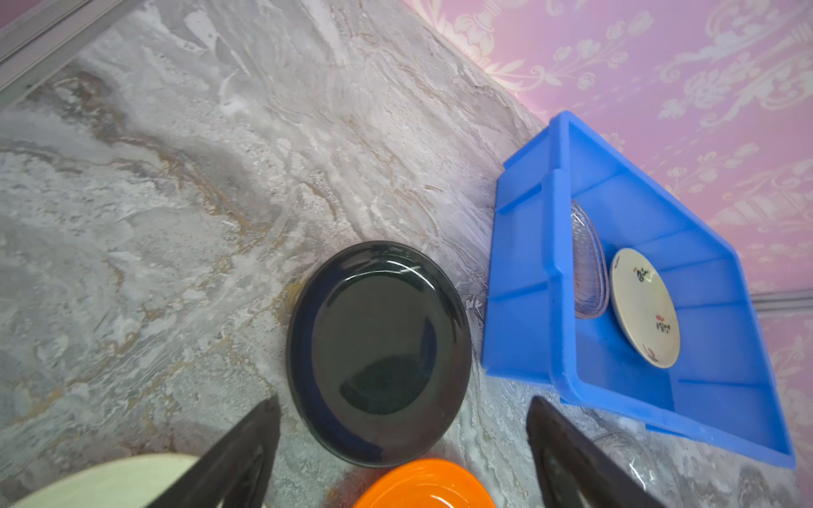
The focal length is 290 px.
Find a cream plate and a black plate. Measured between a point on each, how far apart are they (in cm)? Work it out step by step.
Cream plate: pixel (639, 293), depth ≈ 41.8 cm
Black plate: pixel (379, 341), depth ≈ 22.8 cm
Difference across the image ≈ 36.6 cm
Depth difference = 41.8 - 22.8 = 19.0 cm
Distance = √(difference across the image² + depth difference²) = √(36.6² + 19.0²) = 41.2 cm
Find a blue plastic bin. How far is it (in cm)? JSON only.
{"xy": [709, 399], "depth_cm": 36.0}
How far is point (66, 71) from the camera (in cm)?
18.5
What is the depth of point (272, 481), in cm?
17.7
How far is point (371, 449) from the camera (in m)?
0.195
